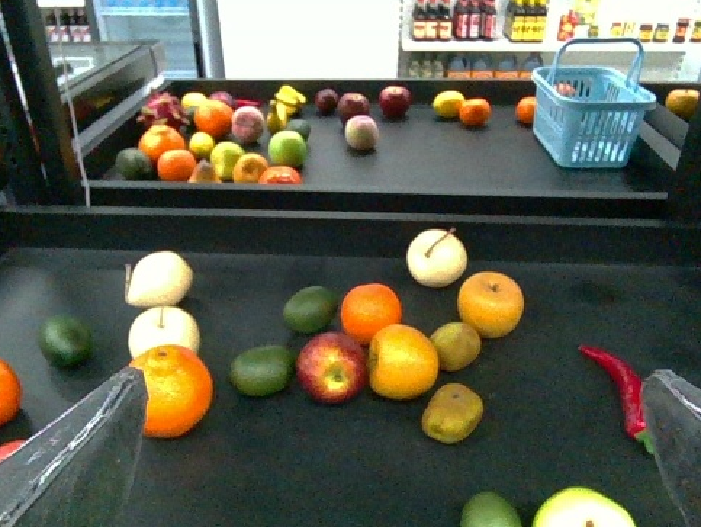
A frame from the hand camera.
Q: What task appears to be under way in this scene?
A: Picking or sorting produce
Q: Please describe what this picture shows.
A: A gripper is positioned over a dark surface scattered with fruit and a red chilli, with more fruit and a light blue basket on a shelf behind and bottles and jars in the background.
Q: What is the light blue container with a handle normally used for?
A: It is normally used for carrying items while shopping.
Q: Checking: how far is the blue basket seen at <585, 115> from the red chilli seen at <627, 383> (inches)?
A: Around 33.1 inches
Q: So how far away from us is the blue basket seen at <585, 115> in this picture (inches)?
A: Around 52.3 inches
